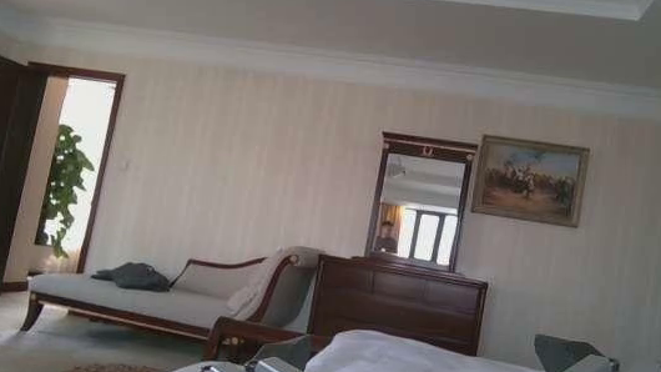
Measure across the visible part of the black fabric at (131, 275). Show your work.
True size ~ 53.4 cm
Edges: (97, 272), (166, 279)
Apparent size = sqrt((166 - 97)**2 + (279 - 272)**2) = 69 px
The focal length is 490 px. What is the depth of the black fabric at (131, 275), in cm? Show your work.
Distance = focal length * true size / apparent size = 490 * 53.4 / 69 = 379.2 cm
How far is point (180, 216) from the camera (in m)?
3.961
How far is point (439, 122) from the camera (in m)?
3.784
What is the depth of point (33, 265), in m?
4.522
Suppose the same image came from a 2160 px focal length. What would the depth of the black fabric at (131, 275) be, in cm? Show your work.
Distance = focal length * true size / apparent size = 2160 * 53.4 / 69 = 1671.7 cm
